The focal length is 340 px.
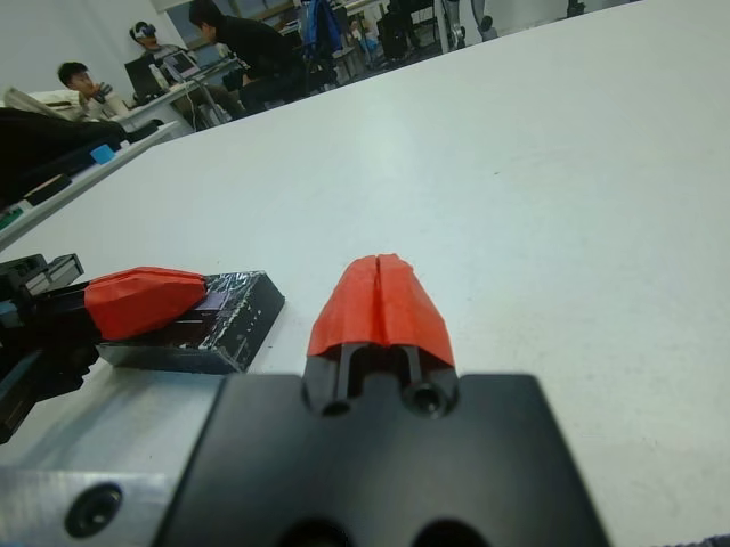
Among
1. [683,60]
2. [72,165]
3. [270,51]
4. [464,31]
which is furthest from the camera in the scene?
[464,31]

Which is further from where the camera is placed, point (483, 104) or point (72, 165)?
point (72, 165)

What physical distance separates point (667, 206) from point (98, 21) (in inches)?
153.35

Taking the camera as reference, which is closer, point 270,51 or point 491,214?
point 491,214

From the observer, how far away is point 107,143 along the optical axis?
3.186 feet

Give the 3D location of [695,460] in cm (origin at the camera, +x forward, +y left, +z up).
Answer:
(9.0, -8.7, -4.5)

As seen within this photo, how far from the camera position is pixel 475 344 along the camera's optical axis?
0.464ft

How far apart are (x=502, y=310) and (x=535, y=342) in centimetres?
2.2

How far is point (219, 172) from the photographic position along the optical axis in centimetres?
49.4

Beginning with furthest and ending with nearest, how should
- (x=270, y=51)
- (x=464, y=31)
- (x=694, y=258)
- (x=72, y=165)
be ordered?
(x=464, y=31), (x=270, y=51), (x=72, y=165), (x=694, y=258)

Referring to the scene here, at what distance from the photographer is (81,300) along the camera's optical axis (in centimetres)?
16.8

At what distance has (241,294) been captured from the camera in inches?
7.22

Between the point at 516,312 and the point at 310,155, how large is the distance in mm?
352

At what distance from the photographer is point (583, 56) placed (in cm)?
36.9

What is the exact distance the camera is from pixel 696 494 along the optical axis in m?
0.085

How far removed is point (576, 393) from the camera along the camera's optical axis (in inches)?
4.48

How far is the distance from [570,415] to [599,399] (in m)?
0.011

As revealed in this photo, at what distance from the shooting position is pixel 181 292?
0.607 ft

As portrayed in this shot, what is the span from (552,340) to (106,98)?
3.034 meters

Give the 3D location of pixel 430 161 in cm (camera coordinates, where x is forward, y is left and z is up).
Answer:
(29.3, -4.7, 11.6)

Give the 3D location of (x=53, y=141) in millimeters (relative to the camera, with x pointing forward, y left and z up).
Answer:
(858, 837, 398)

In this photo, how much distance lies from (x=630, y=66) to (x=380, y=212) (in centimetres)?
28.5

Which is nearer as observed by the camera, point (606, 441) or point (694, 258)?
point (606, 441)
